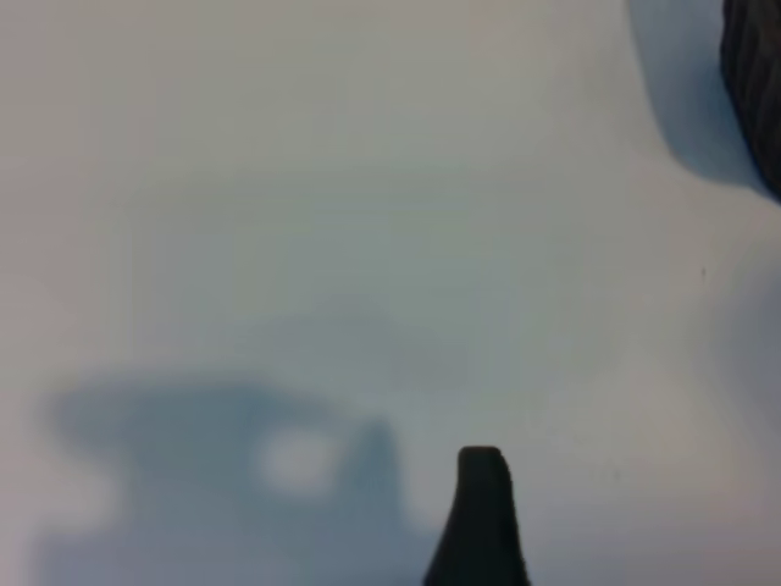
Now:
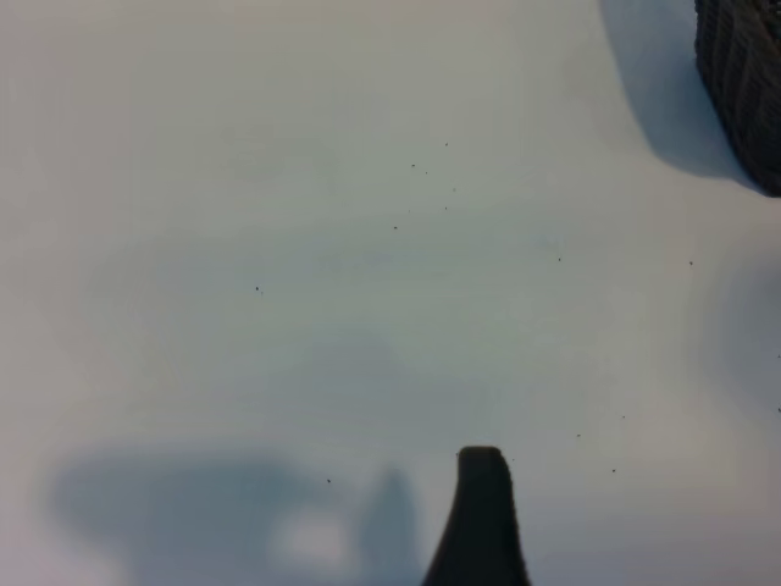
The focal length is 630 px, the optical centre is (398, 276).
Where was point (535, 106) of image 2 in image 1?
[556, 107]
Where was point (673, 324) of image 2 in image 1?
[681, 334]
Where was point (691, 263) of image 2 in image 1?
[702, 273]
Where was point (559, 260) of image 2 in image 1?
[573, 267]
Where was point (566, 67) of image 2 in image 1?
[589, 66]
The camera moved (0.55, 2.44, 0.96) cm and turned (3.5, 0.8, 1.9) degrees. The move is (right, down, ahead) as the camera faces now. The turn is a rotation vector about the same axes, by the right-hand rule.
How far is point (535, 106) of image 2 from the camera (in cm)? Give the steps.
Same point in image 1: (556, 107)
Lens distortion: small
Without the rotation = (556, 107) rotated by (-3.5, -0.8, -1.9) degrees = (540, 143)
Parallax in y = 143 − 106 = 37 px
Pixels from centre = 143 − 276 = -133 px
Depth = (focal length × move down − pixels from centre × move ahead) / parallax = (630 × 2.44 − (-133) × 0.96) / 37 = (1537.2 − (-127.68)) / 37 = 1664.88 / 37 = 45.0 cm
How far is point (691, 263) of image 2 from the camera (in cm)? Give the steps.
Same point in image 1: (702, 273)
Lens distortion: small
Without the rotation = (702, 273) rotated by (-3.5, -0.8, -1.9) degrees = (692, 302)
Parallax in y = 302 − 263 = 39 px
Pixels from centre = 302 − 276 = 26 px
Depth = (focal length × move down − pixels from centre × move ahead) / parallax = (630 × 2.44 − 26 × 0.96) / 39 = (1537.2 − 24.96) / 39 = 1512.24 / 39 = 38.8 cm
